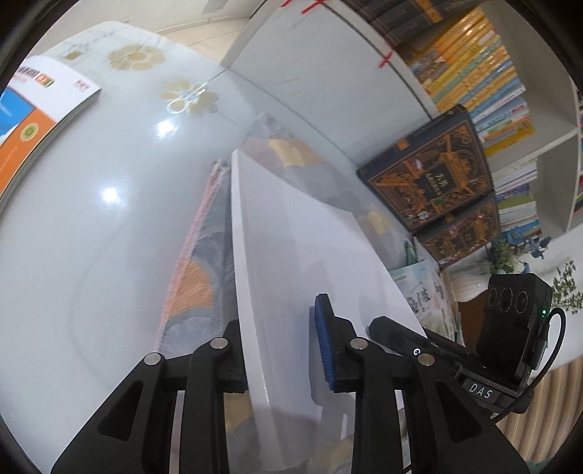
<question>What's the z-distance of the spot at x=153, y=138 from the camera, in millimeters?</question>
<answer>156 millimeters</answer>
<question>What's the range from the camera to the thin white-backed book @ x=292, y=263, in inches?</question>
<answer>5.6 inches</answer>
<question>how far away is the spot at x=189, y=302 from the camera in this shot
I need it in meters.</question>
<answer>0.130 meters</answer>
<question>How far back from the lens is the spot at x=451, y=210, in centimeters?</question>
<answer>38.6 centimeters</answer>
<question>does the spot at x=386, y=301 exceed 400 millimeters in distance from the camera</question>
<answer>no</answer>
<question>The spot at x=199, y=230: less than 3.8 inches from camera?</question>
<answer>no</answer>
